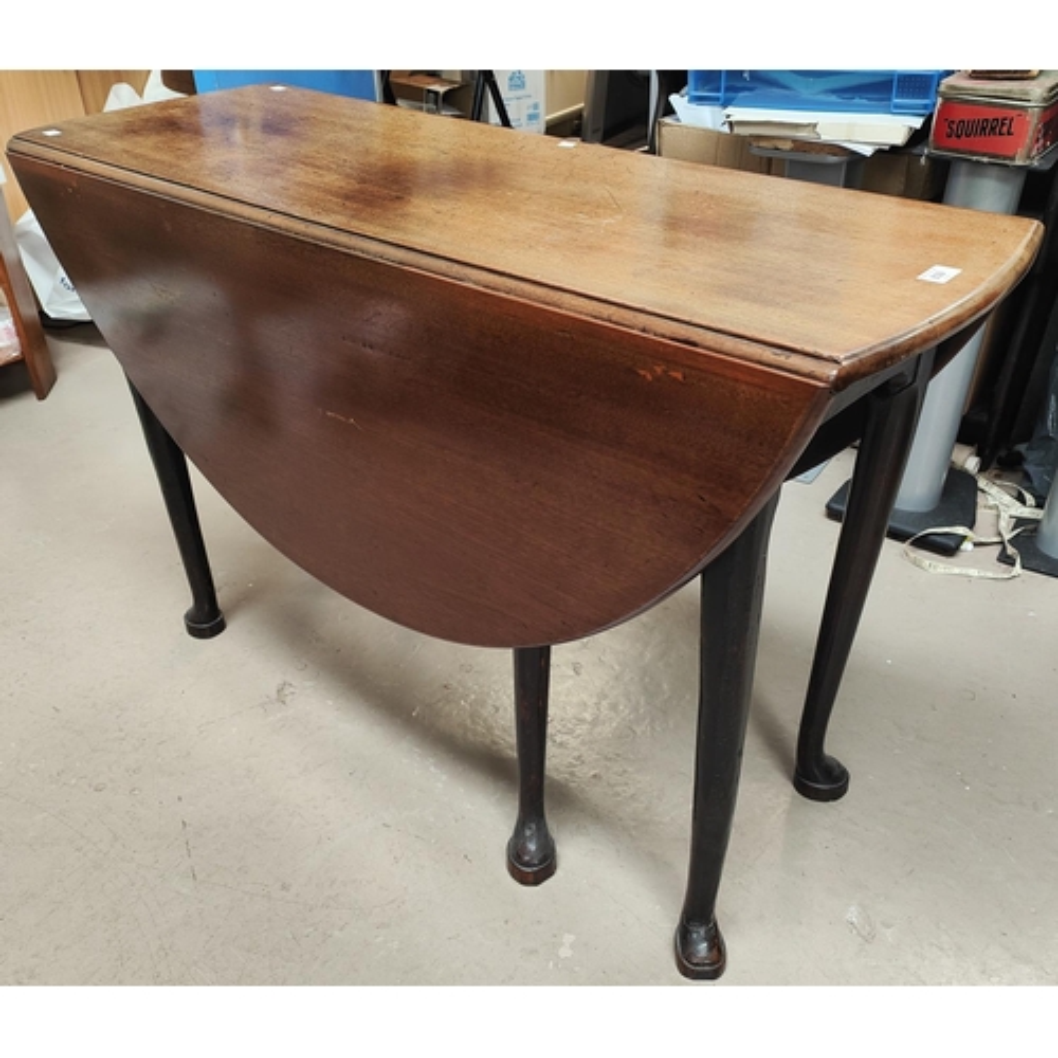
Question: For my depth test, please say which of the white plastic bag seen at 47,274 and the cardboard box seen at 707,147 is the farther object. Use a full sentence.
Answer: Of the white plastic bag seen at 47,274 and the cardboard box seen at 707,147, the camera is farther from the white plastic bag.

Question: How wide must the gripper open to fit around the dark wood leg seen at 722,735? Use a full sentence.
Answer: The true width of the dark wood leg seen at 722,735 is 0.05 m.

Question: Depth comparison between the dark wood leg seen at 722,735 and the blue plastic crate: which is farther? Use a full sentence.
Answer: Of the dark wood leg seen at 722,735 and the blue plastic crate, the one farther from the camera is the blue plastic crate.

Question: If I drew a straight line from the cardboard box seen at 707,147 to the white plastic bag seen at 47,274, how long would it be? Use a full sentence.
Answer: The distance from the cardboard box seen at 707,147 to the white plastic bag seen at 47,274 is 1.49 m.

